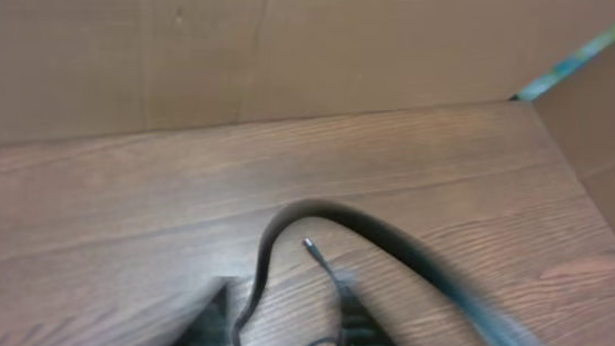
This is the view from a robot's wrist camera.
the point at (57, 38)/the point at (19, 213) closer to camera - The point at (57, 38)
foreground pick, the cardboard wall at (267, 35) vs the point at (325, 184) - The cardboard wall at (267, 35)
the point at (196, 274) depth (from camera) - 49.7 centimeters
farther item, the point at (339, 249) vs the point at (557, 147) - The point at (557, 147)
